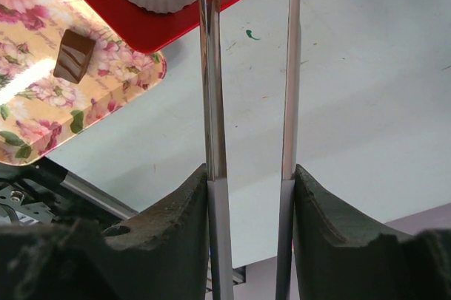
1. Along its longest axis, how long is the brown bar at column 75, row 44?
0.035 m
